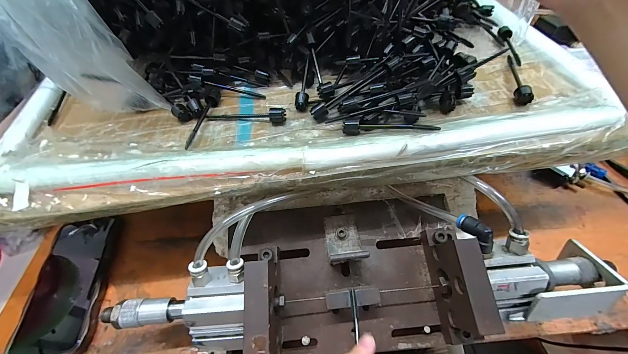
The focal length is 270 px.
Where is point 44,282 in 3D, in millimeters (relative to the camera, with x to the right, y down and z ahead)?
(-398, 156, 398)

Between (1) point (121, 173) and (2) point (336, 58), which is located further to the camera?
(2) point (336, 58)

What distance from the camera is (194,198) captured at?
24.1cm

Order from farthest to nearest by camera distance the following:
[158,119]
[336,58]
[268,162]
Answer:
[336,58]
[158,119]
[268,162]

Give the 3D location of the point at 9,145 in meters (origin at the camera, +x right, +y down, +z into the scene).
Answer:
(-0.302, -0.031, 0.267)

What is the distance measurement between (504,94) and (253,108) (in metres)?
0.277

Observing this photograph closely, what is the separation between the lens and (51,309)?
41.4 cm

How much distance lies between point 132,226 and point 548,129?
489mm

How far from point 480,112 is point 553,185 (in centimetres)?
21.0

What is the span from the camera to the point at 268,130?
281 millimetres

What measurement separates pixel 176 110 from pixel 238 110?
63 mm

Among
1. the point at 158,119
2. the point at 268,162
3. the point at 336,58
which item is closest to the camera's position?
the point at 268,162

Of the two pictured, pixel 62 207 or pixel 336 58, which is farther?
pixel 336 58

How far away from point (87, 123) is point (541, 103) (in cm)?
48.8

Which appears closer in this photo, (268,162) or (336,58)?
(268,162)

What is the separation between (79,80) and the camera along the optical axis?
0.258 meters

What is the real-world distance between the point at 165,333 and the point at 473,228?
327 millimetres

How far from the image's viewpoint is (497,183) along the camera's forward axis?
38.9 cm

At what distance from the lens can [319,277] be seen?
281 mm

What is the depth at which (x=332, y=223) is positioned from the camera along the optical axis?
29.5 centimetres

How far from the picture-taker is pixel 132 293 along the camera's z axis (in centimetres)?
31.9

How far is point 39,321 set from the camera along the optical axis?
0.403 m

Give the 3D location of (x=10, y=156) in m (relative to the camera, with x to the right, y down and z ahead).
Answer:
(-0.291, -0.020, 0.258)
